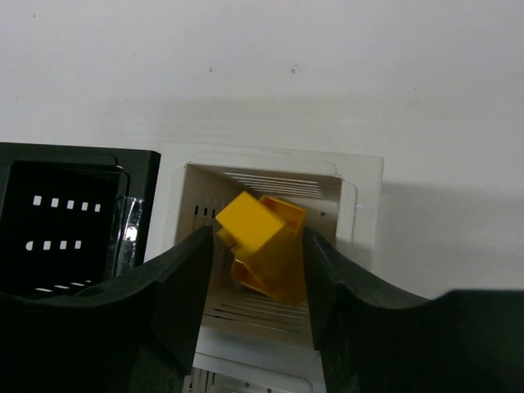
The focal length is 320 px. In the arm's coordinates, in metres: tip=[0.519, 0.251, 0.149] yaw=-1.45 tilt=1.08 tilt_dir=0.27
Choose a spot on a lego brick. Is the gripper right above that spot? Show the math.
Lego brick: pixel (262, 237)
Spot straight below the gripper: (256, 235)
Gap right in the image ≈ 0.005 m
Gap up in the image ≈ -0.002 m
Image right, in the arm's axes = (cos(yaw), sin(yaw)) = (cos(-1.45), sin(-1.45)) = (0.121, -0.993)
Image up, in the arm's axes = (-sin(yaw), cos(yaw)) = (0.993, 0.121)
Move = gap right × image right + gap up × image up = 0.005 × (0.121, -0.993) + (-0.002) × (0.993, 0.121) = (-0.001, -0.005) m
New position = tip + move = (0.519, 0.251) + (-0.001, -0.005) = (0.518, 0.246) m
Distance to move = √((-0.001)² + (-0.005)²) = 0.005 m
Lined up (within 0.02 m)? 0.005 < 0.02, so yes
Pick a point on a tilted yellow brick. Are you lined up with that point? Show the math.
Tilted yellow brick: pixel (248, 224)
Spot straight below the gripper: (256, 235)
Gap right in the image ≈ -0.002 m
Gap up in the image ≈ 0.004 m
Image right, in the arm's axes = (cos(yaw), sin(yaw)) = (cos(-1.45), sin(-1.45)) = (0.121, -0.993)
Image up, in the arm's axes = (-sin(yaw), cos(yaw)) = (0.993, 0.121)
Move = gap right × image right + gap up × image up = -0.002 × (0.121, -0.993) + 0.004 × (0.993, 0.121) = (0.004, 0.002) m
New position = tip + move = (0.519, 0.251) + (0.004, 0.002) = (0.523, 0.253) m
Distance to move = √(0.004² + 0.002²) = 0.004 m
Lined up (within 0.02 m)? 0.004 < 0.02, so yes
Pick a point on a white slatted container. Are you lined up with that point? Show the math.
White slatted container: pixel (361, 176)
Spot straight below the gripper: (256, 235)
Gap right in the image ≈ 0.047 m
Gap up in the image ≈ 0.024 m
Image right, in the arm's axes = (cos(yaw), sin(yaw)) = (cos(-1.45), sin(-1.45)) = (0.121, -0.993)
Image up, in the arm's axes = (-sin(yaw), cos(yaw)) = (0.993, 0.121)
Move = gap right × image right + gap up × image up = 0.047 × (0.121, -0.993) + 0.024 × (0.993, 0.121) = (0.030, -0.044) m
New position = tip + move = (0.519, 0.251) + (0.030, -0.044) = (0.549, 0.207) m
Distance to move = √(0.030² + (-0.044)²) = 0.053 m
Lined up (within 0.02 m)? 0.053 ≥ 0.02, so no
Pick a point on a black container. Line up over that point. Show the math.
Black container: pixel (78, 154)
Spot straight below the gripper: (256, 235)
Gap right in the image ≈ -0.101 m
Gap up in the image ≈ 0.045 m
Image right, in the arm's axes = (cos(yaw), sin(yaw)) = (cos(-1.45), sin(-1.45)) = (0.121, -0.993)
Image up, in the arm's axes = (-sin(yaw), cos(yaw)) = (0.993, 0.121)
Move = gap right × image right + gap up × image up = -0.101 × (0.121, -0.993) + 0.045 × (0.993, 0.121) = (0.032, 0.106) m
New position = tip + move = (0.519, 0.251) + (0.032, 0.106) = (0.551, 0.357) m
Distance to move = √(0.032² + 0.106²) = 0.111 m
Lined up before moving (within 0.02 m)? 0.111 ≥ 0.02, so no
